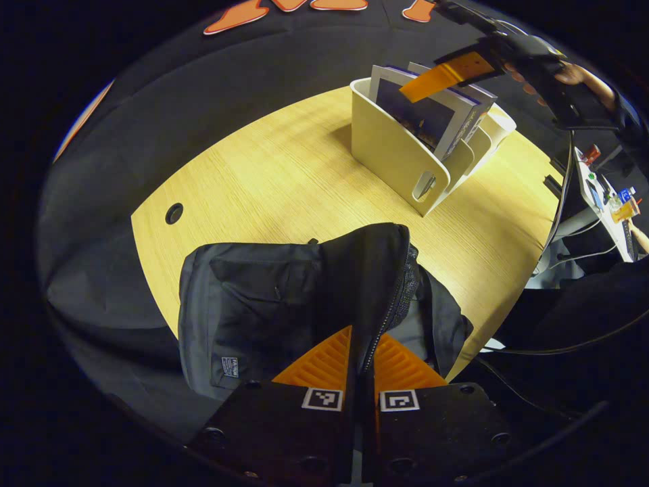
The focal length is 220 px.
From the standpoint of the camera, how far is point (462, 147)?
0.851ft

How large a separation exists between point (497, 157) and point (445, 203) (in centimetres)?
29.2

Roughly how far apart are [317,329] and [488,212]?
42.2cm

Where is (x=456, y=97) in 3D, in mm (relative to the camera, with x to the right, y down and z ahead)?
(138, -192, 156)

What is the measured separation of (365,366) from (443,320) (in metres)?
0.234

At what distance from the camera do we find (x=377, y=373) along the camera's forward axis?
82mm

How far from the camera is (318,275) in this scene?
0.974 ft

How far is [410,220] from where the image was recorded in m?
0.362

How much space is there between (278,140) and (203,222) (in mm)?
269

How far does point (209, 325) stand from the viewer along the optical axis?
260 mm

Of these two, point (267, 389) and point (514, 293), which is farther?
point (514, 293)

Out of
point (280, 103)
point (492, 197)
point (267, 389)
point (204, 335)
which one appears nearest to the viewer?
point (267, 389)

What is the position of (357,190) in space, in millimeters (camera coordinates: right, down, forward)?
(60, -113, 390)

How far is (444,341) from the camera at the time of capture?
25.0 centimetres

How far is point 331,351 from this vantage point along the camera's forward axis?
0.104 metres

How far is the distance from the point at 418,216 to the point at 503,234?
0.204 metres

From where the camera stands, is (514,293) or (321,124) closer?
(514,293)

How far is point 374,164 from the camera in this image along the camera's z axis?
1.221 feet

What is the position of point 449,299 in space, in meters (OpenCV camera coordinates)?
(0.182, 0.094, 0.271)

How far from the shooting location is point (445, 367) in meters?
0.237

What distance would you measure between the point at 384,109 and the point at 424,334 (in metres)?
0.397

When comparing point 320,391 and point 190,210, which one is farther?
point 190,210

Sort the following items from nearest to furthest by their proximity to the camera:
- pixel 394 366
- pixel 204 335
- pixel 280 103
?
pixel 394 366
pixel 204 335
pixel 280 103
